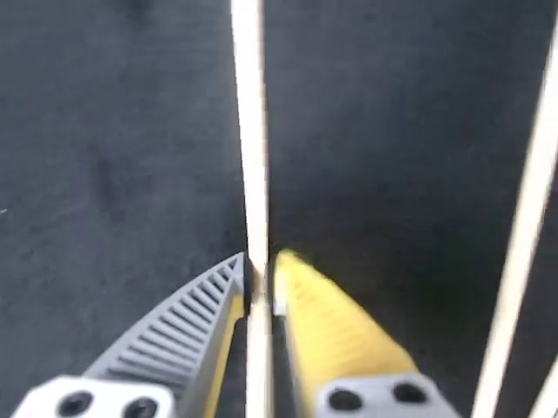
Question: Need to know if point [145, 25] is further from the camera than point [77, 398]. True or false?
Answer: True.

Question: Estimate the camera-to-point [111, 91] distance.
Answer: 0.107 meters.

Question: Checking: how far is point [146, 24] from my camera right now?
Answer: 0.101 meters.

